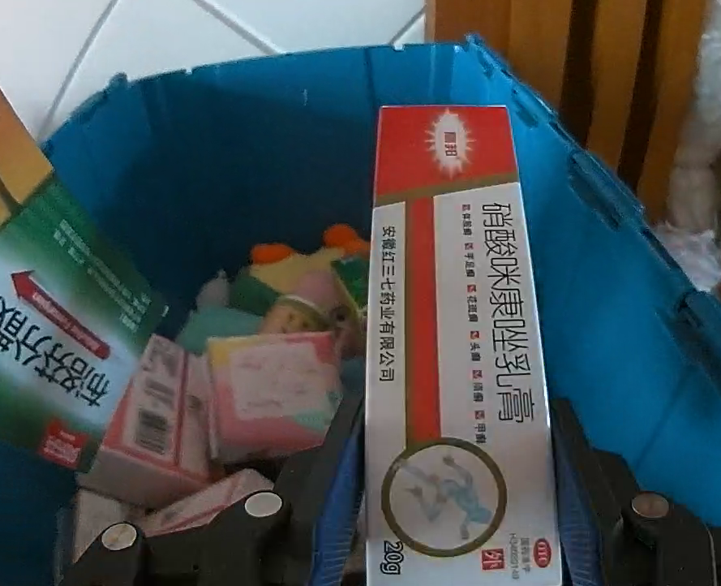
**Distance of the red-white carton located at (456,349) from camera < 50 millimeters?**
no

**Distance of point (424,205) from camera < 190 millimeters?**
yes

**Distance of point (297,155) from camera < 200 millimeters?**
no

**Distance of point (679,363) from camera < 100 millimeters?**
no

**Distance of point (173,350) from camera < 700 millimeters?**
yes

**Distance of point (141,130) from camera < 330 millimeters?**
no

